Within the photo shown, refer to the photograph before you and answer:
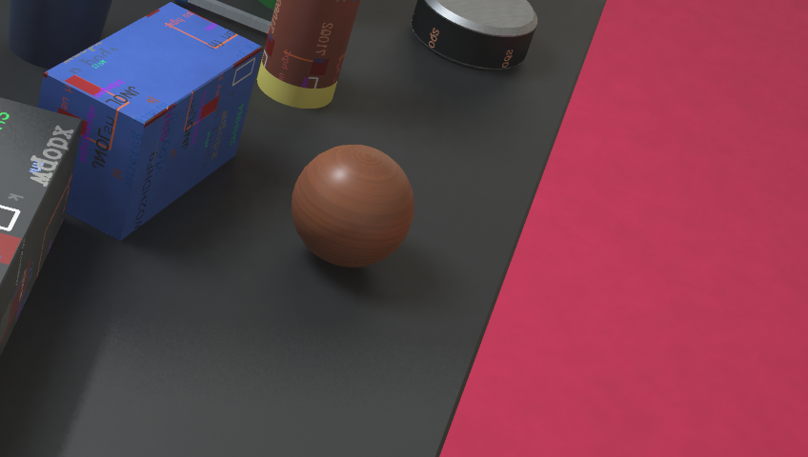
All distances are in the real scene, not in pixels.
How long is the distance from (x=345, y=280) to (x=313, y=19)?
0.19m

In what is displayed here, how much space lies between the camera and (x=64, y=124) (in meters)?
0.82

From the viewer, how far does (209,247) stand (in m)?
0.88

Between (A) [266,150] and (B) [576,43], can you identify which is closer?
(A) [266,150]

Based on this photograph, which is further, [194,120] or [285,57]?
[285,57]

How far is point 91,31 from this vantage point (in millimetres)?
978

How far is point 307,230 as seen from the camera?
0.87 meters

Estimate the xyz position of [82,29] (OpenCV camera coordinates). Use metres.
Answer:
(-0.191, -0.119, 0.971)

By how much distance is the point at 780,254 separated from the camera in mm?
2664

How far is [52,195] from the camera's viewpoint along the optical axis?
0.80 meters

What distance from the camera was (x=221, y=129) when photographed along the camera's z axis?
0.92 m

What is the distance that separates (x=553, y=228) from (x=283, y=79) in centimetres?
156.1

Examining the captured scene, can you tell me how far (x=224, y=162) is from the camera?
0.95 m

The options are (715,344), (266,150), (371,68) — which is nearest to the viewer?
(266,150)

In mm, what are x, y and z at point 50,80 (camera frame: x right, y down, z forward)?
(-180, -76, 835)

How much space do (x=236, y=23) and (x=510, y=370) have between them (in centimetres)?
120.3

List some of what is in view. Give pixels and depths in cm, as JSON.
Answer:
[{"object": "ball", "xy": [353, 206], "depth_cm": 85.4}]

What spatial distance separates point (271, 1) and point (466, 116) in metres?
0.16
